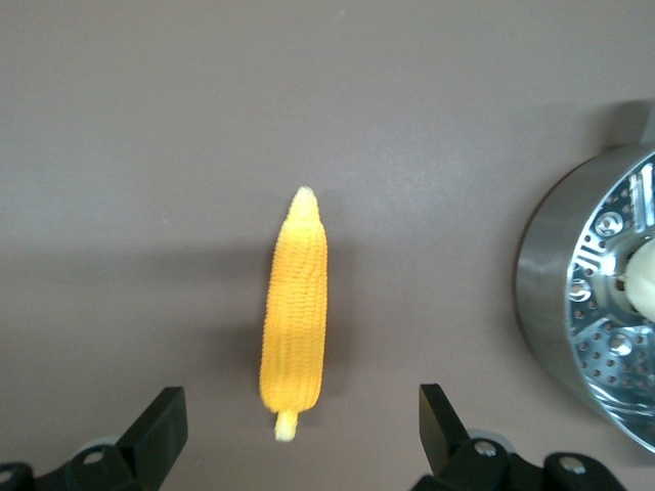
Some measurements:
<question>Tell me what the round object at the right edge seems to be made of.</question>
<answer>Mostly shiny metal</answer>
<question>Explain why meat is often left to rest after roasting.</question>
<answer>Resting lets the juices settle back through the meat so that less runs out when it is cut.</answer>
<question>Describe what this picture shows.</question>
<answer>A yellow ear of corn, likely a toy, lies on a plain grey surface between two black gripper fingers, with part of a round, shiny silver object at the right edge.</answer>
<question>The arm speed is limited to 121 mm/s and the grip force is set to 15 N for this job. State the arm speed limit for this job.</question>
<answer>The arm speed limit is 121 mm/s.</answer>
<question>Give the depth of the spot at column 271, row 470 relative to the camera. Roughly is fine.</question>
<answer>Approximately 35cm</answer>
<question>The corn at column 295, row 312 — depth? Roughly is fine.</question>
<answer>Approximately 30cm</answer>
